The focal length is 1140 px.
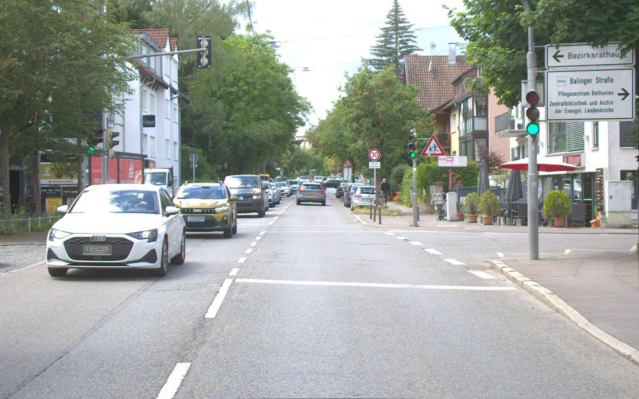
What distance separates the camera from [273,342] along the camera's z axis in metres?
10.9

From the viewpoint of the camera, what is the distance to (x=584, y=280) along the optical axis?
55.8ft

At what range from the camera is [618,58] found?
2039 centimetres

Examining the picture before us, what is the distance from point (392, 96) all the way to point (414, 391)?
4828 centimetres

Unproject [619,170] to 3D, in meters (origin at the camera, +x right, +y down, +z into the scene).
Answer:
(10.18, -0.83, 38.47)

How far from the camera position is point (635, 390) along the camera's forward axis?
8901mm

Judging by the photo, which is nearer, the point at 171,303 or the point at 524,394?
the point at 524,394

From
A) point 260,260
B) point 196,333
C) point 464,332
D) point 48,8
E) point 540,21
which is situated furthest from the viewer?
point 48,8

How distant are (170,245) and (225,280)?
109 centimetres

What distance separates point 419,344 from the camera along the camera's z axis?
11032 millimetres

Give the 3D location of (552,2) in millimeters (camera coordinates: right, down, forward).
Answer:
(4378, -3573, 21224)

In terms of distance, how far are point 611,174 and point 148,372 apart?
3187 cm

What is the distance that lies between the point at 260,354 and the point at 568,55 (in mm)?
12431

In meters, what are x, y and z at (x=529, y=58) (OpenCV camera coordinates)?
(4.31, -2.77, 23.18)

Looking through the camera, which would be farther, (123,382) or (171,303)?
(171,303)

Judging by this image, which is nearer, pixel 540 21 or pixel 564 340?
pixel 564 340

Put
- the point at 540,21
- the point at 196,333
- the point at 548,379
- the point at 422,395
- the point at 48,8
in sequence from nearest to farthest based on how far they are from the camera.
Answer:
the point at 422,395 → the point at 548,379 → the point at 196,333 → the point at 540,21 → the point at 48,8

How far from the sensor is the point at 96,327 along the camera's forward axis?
1198cm

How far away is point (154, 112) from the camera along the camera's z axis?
225ft

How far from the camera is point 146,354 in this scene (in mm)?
10026

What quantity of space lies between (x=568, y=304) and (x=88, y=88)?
1910 centimetres

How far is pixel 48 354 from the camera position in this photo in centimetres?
1007

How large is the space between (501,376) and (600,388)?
2.70ft
